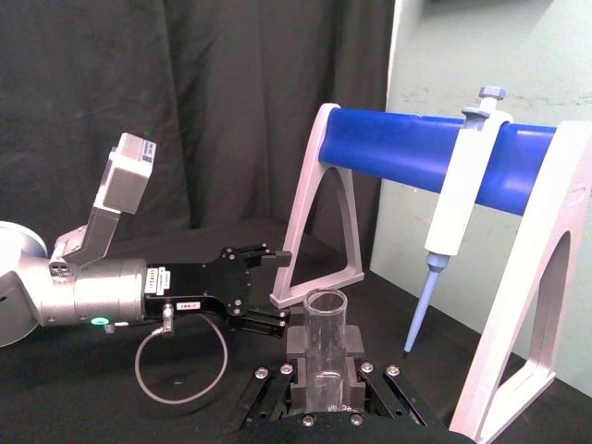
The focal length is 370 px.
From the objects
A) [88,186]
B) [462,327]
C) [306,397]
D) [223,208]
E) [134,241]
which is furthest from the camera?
[223,208]

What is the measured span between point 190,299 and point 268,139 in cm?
54.9

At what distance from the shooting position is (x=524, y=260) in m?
0.27

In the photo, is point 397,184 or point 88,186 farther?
point 397,184

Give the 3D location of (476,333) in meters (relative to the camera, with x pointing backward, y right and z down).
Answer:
(-0.483, 0.242, 0.148)

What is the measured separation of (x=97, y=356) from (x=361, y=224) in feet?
2.45

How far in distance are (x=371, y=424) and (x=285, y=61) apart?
0.78 metres

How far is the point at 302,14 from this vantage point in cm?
74.0

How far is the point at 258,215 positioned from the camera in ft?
2.90

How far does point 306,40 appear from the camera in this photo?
0.76 metres

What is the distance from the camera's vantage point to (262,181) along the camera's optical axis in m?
0.85

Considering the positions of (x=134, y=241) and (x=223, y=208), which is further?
(x=223, y=208)

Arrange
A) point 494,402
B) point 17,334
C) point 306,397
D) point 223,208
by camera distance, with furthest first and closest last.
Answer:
point 223,208 → point 494,402 → point 17,334 → point 306,397

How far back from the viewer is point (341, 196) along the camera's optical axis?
537 mm

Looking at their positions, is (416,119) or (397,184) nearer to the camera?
(416,119)

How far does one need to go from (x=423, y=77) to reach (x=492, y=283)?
18.75 inches

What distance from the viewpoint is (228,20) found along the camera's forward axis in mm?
691

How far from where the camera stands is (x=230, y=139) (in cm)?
78.2

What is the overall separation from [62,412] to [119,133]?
1.547 feet

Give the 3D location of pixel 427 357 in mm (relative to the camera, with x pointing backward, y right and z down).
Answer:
(-439, 160, 163)

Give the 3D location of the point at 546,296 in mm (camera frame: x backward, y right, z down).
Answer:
(-341, 237, 70)

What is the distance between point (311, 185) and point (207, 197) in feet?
1.29

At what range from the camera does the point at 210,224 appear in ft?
2.75
